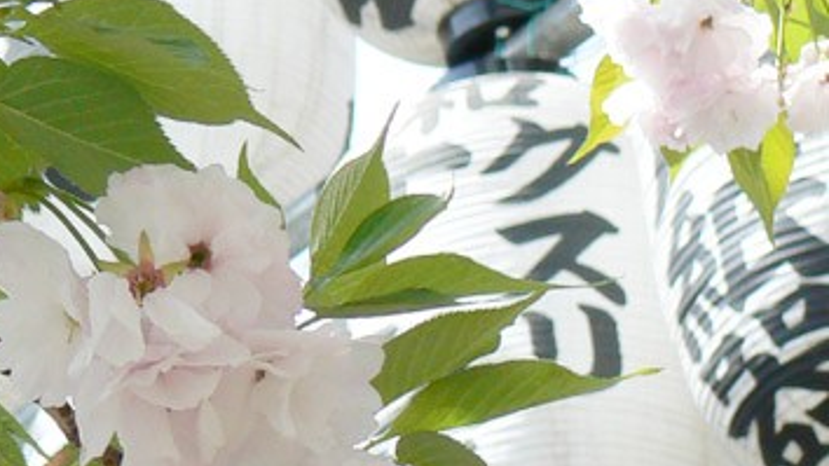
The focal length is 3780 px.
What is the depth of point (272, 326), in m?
1.00
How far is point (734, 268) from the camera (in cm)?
185.5
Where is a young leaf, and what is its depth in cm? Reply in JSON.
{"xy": [492, 394], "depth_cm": 112.5}
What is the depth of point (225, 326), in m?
0.99
